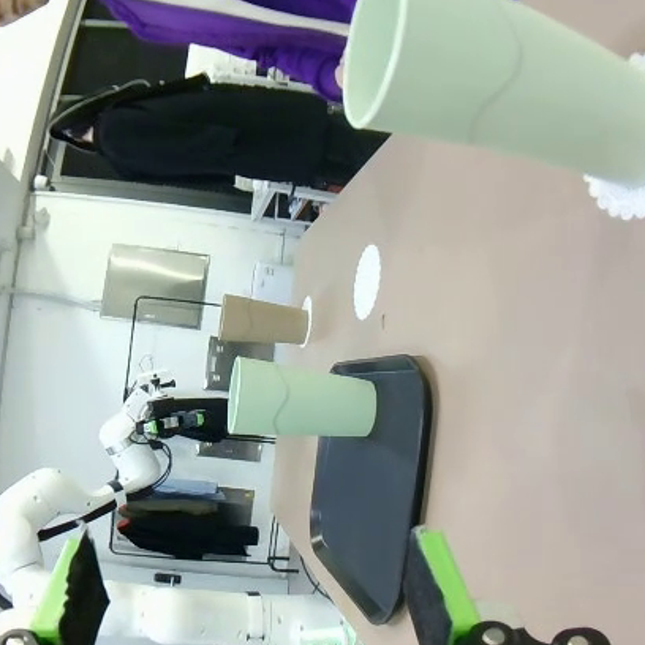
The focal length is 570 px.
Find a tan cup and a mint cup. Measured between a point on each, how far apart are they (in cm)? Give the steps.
Tan cup: pixel (250, 320), depth ≈ 100.8 cm
Mint cup: pixel (275, 399), depth ≈ 60.0 cm
Difference in the image plane ≈ 13.2 cm
Depth difference = 100.8 - 60.0 = 40.8 cm
Distance = √(difference in the image plane² + depth difference²) = √(13.2² + 40.8²) = 42.9 cm
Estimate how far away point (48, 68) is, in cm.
383.4
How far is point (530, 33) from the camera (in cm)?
18.2
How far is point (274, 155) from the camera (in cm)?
225.7
